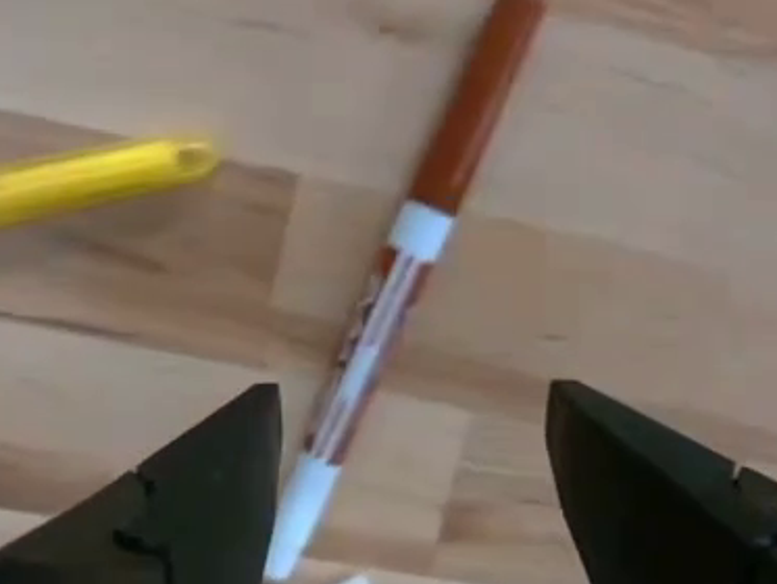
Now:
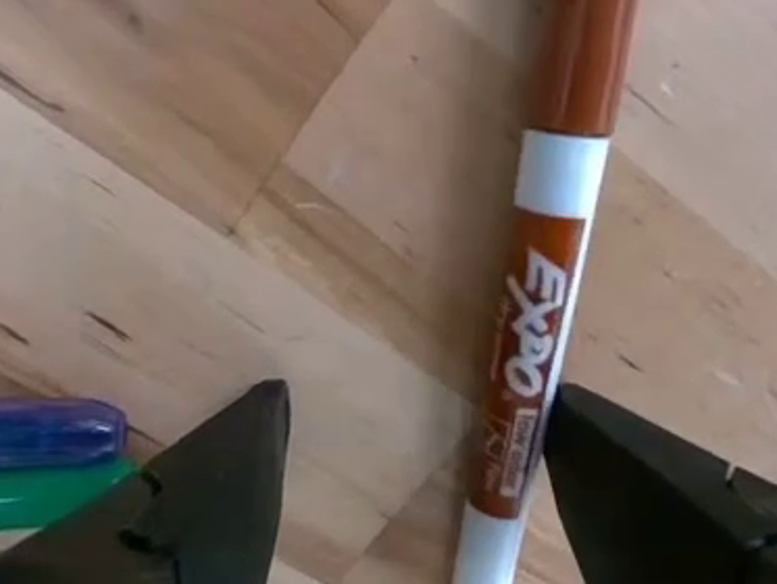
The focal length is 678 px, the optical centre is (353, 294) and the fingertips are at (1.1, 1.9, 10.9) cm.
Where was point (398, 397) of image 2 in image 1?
[414, 424]
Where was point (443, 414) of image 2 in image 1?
[450, 424]
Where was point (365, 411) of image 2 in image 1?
[397, 445]
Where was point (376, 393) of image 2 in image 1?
[398, 431]
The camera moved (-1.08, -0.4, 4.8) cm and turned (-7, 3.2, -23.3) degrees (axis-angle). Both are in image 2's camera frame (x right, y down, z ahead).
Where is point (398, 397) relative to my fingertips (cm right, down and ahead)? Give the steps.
In image 1: (414, 424)
Lens distortion: small
With the camera's turn undone = (414, 424) rotated by (7, -3.2, 23.3) degrees = (337, 347)
Parallax in x = 337 - 398 = -61 px
Pixels from centre = 337 - 353 = -16 px
Depth = (focal length * move right - pixels from centre * move ahead) / parallax = (678 * (-1.08) - (-16) * 4.8) / (-61) = (-732.24 - (-76.8)) / (-61) = -655.44 / (-61) = 10.7 cm
Right of the camera = (x - centre x) * depth / focal length = (398 - 353) * 10.7 / 678 = 0.7 cm
Down from the camera = (y - centre y) * depth / focal length = (397 - 294) * 10.7 / 678 = 1.6 cm
From the fingertips = (right, down, depth) - fingertips = (0.7, 1.6, 10.7) - (1.1, 1.9, 10.9) = (-0.4, -0.3, -0.2) cm
Between the fingers? yes
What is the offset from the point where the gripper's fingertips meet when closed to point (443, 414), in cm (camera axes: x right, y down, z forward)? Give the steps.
In image 1: (450, 424)
Lens distortion: small
With the camera's turn undone = (450, 424) rotated by (7, -3.2, 23.3) degrees = (370, 361)
Parallax in x = 370 - 443 = -73 px
Pixels from centre = 370 - 353 = 17 px
Depth = (focal length * move right - pixels from centre * move ahead) / parallax = (678 * (-1.08) - 17 * 4.8) / (-73) = (-732.24 - 81.6) / (-73) = -813.84 / (-73) = 11.1 cm
Right of the camera = (x - centre x) * depth / focal length = (443 - 353) * 11.1 / 678 = 1.5 cm
Down from the camera = (y - centre y) * depth / focal length = (414 - 294) * 11.1 / 678 = 2.0 cm
From the fingertips = (right, down, depth) - fingertips = (1.5, 2.0, 11.1) - (1.1, 1.9, 10.9) = (0.4, 0.1, 0.2) cm
Between the fingers? yes
